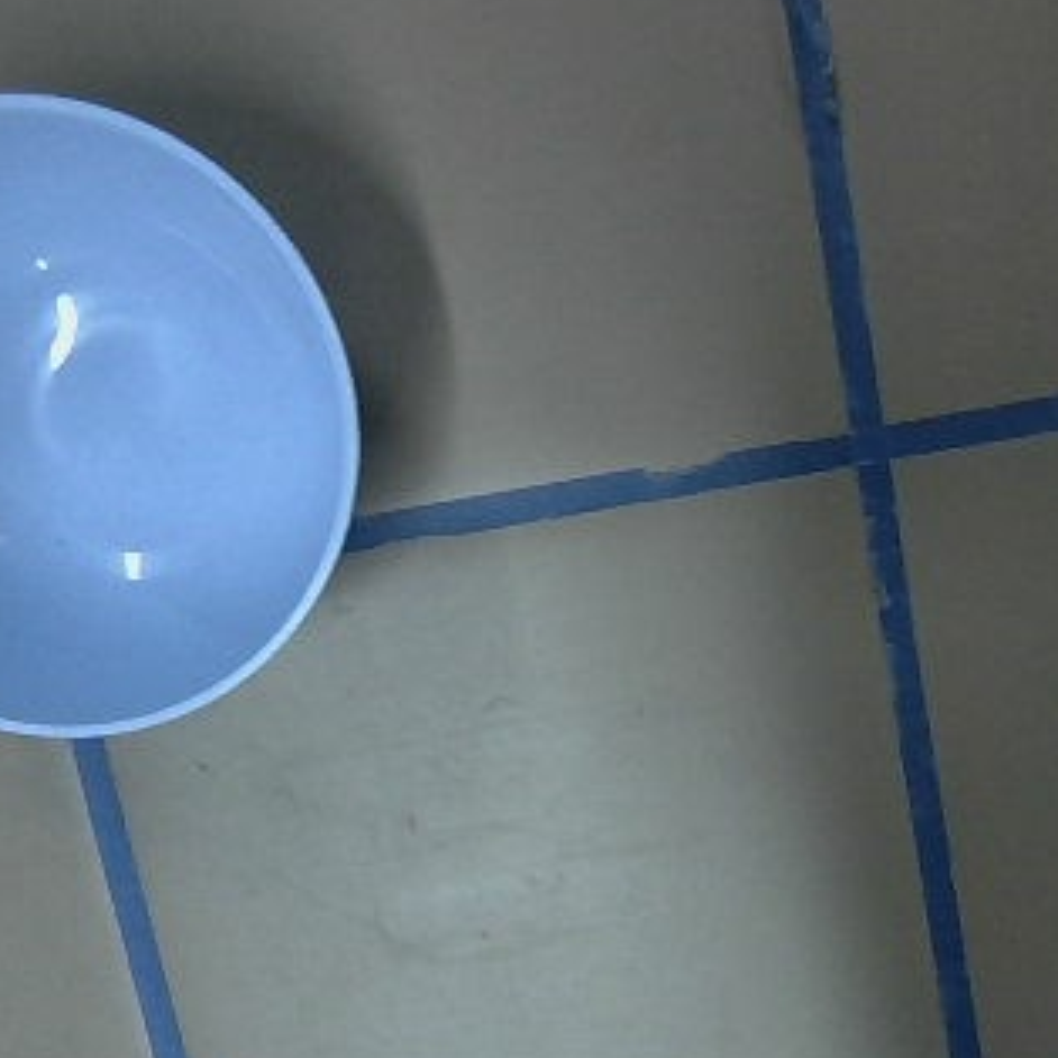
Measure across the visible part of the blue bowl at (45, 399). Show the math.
True size ≈ 14.7 cm
Edges: (42, 99), (42, 732)
Apparent size = 732 - 99 = 633 px
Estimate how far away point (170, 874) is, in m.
0.465
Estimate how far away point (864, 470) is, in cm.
44.3
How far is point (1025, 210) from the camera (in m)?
0.429
